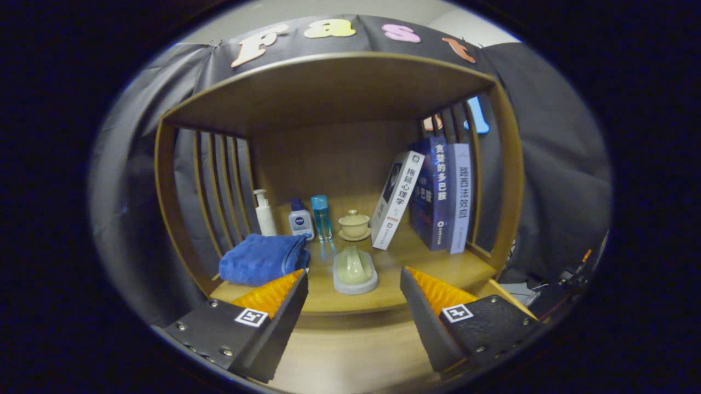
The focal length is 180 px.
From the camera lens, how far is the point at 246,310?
6.4 centimetres

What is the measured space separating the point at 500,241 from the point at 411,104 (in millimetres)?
375

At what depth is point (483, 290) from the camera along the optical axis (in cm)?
22.5

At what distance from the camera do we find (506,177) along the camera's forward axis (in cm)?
20.4

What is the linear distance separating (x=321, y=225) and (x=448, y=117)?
0.443 metres

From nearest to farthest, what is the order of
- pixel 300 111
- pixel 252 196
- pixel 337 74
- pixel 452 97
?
pixel 337 74 < pixel 452 97 < pixel 300 111 < pixel 252 196

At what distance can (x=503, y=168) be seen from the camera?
0.681 feet

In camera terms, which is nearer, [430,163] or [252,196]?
[430,163]

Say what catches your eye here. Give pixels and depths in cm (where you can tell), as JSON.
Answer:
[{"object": "folded blue towel", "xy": [262, 259], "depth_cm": 27.8}, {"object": "saucer", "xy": [355, 237], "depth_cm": 45.2}, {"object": "wooden countertop", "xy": [437, 268], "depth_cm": 29.4}, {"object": "clear blue bottle", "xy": [322, 218]}, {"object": "white pump bottle", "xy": [265, 214], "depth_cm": 44.3}, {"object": "blue-capped white bottle", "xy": [300, 219], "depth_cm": 46.2}]

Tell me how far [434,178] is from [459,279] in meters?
0.223

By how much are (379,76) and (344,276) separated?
0.361m

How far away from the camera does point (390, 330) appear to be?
198 mm

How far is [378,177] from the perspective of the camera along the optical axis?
0.531m

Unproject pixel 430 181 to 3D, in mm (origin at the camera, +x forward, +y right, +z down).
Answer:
(340, 154, -53)

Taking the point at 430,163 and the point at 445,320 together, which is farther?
the point at 430,163

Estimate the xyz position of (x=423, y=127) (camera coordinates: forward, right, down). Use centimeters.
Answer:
(47.1, 20.9, -26.7)

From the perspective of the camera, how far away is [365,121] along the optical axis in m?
0.486

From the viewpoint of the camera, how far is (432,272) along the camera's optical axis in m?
0.285
